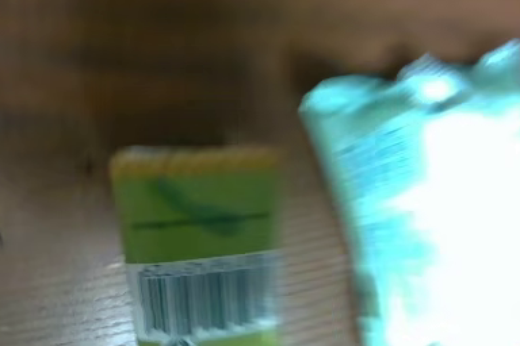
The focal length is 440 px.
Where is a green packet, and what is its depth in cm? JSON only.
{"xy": [195, 195], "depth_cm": 9.8}
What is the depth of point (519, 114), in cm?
14.6
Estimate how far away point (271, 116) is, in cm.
15.4
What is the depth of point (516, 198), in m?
0.151
